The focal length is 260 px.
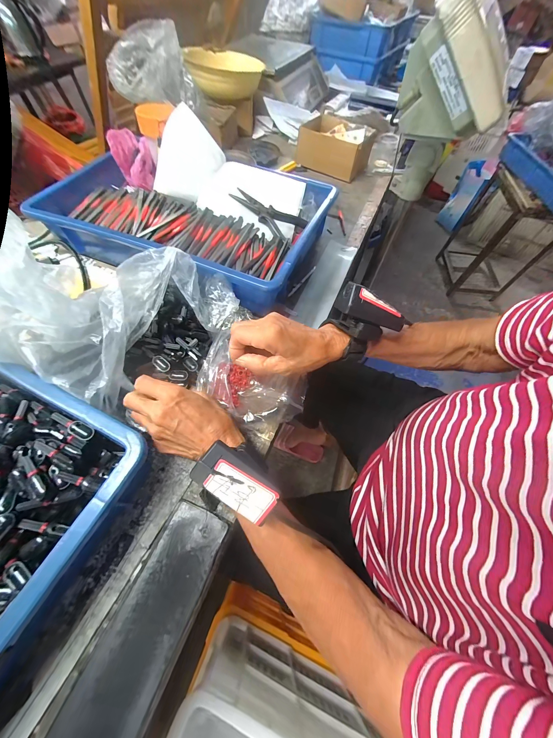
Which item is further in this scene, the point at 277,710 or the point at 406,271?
the point at 406,271

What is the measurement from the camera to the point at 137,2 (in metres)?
0.606

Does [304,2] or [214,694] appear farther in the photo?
[304,2]

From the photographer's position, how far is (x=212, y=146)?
424 millimetres

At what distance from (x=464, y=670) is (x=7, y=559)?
12.68 inches

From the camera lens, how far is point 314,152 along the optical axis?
57.6cm

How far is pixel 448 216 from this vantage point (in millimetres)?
1581

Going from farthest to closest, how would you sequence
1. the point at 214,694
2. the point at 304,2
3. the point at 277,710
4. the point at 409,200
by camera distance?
1. the point at 304,2
2. the point at 409,200
3. the point at 277,710
4. the point at 214,694

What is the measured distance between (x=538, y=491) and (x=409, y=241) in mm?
1783

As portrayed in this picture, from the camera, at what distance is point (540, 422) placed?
17.9 centimetres

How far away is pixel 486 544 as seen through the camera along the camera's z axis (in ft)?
0.589

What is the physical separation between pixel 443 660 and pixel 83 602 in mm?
282

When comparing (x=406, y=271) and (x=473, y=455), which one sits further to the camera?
(x=406, y=271)

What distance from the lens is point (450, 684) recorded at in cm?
15.1

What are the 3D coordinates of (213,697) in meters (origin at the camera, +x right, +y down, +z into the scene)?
(-0.069, 0.360, 0.282)

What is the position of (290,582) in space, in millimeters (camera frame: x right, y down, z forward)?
(11, 172, 208)

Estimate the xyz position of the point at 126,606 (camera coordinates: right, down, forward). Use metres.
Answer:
(-0.127, 0.201, 0.218)

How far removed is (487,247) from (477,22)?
0.982m

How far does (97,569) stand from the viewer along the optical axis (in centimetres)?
23.9

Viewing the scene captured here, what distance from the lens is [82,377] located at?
0.253 metres

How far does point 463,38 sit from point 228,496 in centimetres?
56.6

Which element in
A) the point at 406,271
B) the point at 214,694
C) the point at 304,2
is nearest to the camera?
the point at 214,694

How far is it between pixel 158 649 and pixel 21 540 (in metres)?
0.138
